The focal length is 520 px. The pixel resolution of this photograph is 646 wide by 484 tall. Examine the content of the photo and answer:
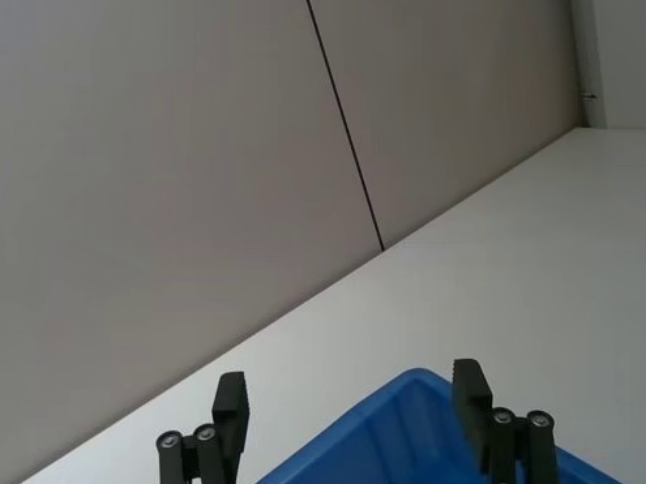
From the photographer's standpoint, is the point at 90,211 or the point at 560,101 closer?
the point at 90,211

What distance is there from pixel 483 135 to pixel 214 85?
0.391m

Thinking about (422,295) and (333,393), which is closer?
(333,393)

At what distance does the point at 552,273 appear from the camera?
0.502m

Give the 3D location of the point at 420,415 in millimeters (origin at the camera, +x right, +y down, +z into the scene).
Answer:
(62, 110, 335)

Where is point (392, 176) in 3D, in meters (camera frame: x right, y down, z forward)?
(0.085, -0.081, 0.630)

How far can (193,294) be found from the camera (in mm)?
519

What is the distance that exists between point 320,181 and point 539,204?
0.909 feet

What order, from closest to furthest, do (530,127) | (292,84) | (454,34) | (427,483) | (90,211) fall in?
(427,483) → (90,211) → (292,84) → (454,34) → (530,127)

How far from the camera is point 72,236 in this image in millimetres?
445

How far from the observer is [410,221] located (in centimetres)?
66.2

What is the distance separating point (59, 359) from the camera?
460 millimetres

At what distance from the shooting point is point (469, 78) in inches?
26.20

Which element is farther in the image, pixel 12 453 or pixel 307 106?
pixel 307 106

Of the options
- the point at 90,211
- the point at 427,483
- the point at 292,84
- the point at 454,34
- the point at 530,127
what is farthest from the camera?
the point at 530,127

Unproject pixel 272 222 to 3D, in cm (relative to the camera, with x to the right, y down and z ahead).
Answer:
(-5.4, -2.1, 55.1)

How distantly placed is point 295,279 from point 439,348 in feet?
0.627

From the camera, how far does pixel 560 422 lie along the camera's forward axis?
0.355 m

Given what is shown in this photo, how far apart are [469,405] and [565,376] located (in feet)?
0.878

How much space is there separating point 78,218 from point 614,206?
0.558 m

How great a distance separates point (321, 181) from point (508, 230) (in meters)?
0.225

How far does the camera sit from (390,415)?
0.322m

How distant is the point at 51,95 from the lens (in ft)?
1.355
